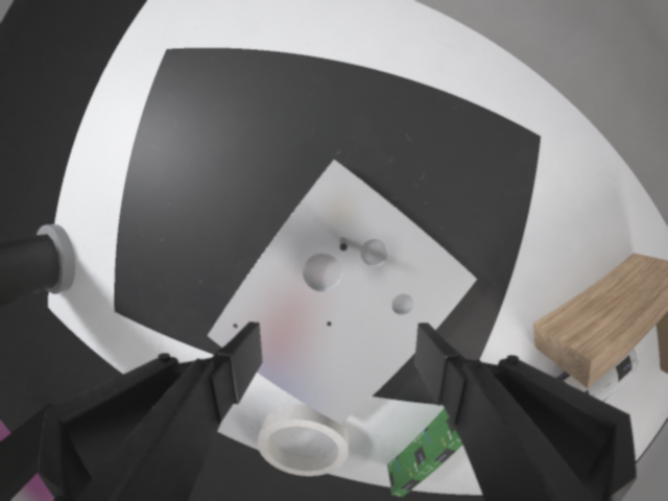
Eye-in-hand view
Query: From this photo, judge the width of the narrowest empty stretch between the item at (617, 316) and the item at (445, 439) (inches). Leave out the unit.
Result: 5
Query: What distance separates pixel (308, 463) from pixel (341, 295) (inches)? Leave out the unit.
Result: 8
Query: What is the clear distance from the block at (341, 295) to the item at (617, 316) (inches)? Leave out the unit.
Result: 4
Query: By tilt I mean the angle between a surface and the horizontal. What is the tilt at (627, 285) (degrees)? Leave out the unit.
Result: 90
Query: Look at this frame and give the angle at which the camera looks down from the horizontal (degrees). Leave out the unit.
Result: 82
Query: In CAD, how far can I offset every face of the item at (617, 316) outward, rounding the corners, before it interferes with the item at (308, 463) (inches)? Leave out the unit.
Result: 9
